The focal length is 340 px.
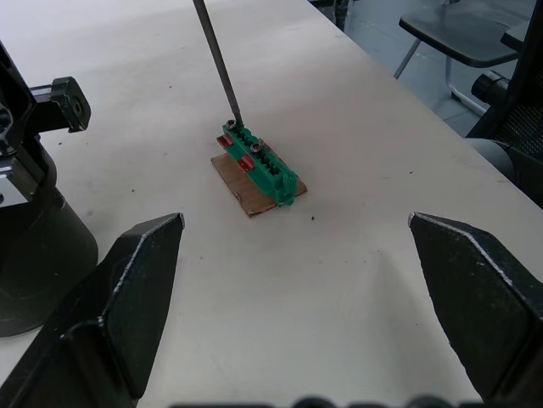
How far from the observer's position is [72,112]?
0.292 ft

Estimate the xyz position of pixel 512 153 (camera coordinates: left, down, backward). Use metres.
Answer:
(-0.205, -0.043, -0.280)

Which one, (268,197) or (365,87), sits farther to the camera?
(365,87)

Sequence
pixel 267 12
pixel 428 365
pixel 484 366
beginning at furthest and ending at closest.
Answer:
1. pixel 267 12
2. pixel 428 365
3. pixel 484 366

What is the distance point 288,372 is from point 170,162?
107 millimetres

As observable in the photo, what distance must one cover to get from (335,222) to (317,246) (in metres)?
0.013

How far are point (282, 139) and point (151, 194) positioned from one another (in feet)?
0.219

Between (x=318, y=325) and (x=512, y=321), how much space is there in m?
0.056

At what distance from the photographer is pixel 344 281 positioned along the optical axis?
0.373ft

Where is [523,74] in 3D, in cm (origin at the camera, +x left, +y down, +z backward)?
(-31.7, -16.3, -41.6)

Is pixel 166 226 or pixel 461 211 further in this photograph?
pixel 461 211

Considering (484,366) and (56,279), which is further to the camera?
(56,279)

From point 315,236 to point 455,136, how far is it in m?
0.088

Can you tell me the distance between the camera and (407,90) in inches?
7.27

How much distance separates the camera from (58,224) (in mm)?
100

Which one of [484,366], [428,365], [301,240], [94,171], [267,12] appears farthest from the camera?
[267,12]

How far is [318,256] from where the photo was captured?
0.397 ft

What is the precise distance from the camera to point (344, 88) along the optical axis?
0.624ft

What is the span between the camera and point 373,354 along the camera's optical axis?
0.098 meters

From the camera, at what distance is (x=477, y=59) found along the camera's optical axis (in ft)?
2.613

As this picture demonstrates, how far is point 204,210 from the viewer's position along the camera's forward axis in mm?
139

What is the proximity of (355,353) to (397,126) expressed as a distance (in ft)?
0.367

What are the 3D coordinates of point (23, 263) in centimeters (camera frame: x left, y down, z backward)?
(6.7, 1.6, -9.0)
